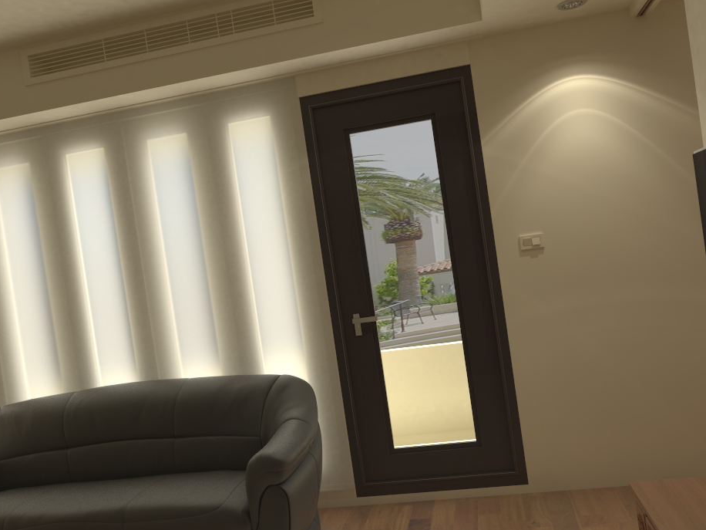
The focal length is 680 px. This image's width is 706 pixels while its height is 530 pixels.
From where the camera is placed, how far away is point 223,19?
3832 millimetres

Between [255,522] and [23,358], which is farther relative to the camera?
[23,358]

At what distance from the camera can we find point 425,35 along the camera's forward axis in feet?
12.1

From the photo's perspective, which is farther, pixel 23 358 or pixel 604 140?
pixel 23 358

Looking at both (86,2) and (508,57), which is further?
(508,57)

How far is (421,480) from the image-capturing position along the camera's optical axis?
4.01m

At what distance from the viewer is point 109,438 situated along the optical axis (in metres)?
3.89

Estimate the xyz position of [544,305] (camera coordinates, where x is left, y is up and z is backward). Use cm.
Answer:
(-108, -23, -386)

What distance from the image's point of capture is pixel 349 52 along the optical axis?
3800 mm

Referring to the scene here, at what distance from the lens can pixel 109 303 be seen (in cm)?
432

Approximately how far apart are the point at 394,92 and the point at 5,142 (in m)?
2.54

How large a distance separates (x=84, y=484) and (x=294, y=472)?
1.27 metres

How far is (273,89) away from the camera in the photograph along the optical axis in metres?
4.08

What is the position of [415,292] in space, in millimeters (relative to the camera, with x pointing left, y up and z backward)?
(-371, -164, -4042)

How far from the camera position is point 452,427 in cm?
403

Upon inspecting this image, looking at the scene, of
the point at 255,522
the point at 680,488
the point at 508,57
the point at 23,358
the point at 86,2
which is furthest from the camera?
the point at 23,358

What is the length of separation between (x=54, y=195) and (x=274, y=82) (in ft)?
5.27

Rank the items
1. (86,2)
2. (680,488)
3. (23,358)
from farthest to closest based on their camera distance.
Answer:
(23,358), (86,2), (680,488)

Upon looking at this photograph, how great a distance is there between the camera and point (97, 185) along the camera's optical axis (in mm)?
4310

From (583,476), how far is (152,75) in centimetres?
334

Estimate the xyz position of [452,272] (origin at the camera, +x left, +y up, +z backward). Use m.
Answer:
(-0.58, -0.05, -4.00)

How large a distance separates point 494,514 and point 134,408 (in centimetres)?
209

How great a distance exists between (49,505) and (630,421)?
3.11 meters
